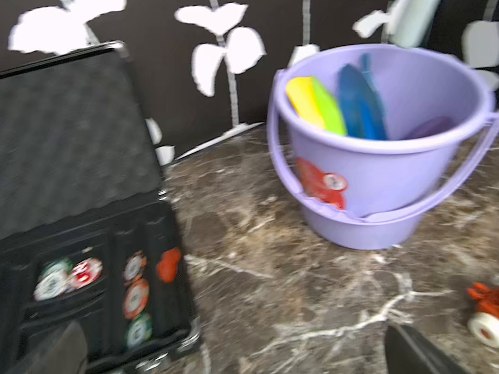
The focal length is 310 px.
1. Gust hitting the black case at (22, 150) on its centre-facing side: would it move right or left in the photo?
left
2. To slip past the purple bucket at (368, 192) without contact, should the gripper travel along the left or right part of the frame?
left
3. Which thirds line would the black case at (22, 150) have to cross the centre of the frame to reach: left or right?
right
